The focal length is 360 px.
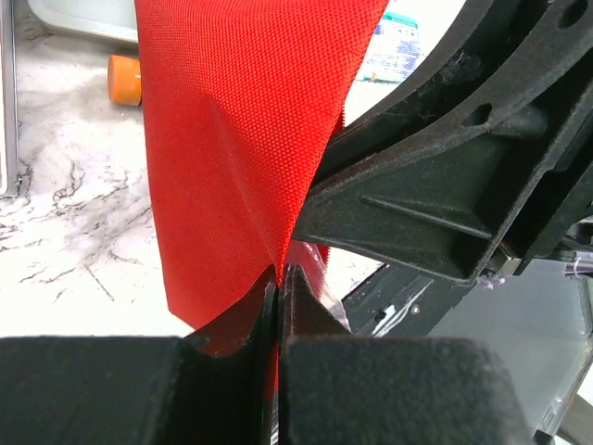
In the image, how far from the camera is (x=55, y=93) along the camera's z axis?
22.8 cm

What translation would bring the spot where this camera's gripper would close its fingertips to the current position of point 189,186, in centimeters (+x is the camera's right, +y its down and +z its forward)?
(-4.1, -3.6, 0.9)

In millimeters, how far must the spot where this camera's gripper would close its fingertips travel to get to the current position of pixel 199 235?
45

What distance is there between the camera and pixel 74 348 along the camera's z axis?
0.032m

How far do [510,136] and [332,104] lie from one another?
5.9 cm

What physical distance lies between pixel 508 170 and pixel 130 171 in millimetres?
234

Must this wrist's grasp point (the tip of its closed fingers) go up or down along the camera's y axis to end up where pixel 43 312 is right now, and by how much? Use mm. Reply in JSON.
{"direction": "down", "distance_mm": 36}

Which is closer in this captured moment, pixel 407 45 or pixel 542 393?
pixel 407 45

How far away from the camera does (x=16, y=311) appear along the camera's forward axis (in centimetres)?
22.3

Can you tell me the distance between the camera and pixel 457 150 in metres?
0.122

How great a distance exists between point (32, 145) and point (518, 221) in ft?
0.879

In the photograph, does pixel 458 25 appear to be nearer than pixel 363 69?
Yes

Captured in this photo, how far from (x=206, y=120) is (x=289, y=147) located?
0.042m

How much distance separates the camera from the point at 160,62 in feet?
0.477

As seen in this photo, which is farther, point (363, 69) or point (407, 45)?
point (407, 45)

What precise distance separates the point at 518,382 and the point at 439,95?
0.677m

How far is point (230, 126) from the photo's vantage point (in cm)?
12.3

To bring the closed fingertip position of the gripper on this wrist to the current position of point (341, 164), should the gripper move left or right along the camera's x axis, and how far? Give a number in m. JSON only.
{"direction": "right", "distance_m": 0.025}

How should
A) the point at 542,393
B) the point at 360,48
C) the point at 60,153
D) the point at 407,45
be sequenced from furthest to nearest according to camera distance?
the point at 542,393, the point at 407,45, the point at 60,153, the point at 360,48

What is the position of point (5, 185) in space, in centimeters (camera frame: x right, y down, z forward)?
(-15.4, -2.2, 18.7)

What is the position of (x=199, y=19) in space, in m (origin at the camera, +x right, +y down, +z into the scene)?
(-0.037, -0.078, 0.135)

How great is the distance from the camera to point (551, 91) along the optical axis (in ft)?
0.355

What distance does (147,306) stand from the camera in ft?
0.879

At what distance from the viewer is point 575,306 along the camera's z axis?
77.5 cm

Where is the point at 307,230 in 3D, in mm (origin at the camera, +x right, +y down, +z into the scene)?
(3, 1, 140)

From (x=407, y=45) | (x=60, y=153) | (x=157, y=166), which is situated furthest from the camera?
(x=407, y=45)

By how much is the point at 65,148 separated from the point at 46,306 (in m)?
0.102
